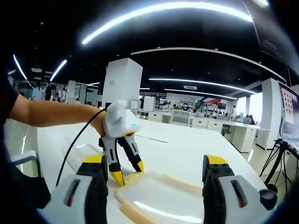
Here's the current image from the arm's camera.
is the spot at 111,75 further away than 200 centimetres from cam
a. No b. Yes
b.

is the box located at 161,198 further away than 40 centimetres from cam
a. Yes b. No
b.

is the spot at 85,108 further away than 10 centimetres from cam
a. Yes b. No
a.

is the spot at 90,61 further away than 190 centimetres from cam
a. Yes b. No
a.

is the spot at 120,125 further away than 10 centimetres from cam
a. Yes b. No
a.

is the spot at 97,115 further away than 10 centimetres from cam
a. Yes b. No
a.

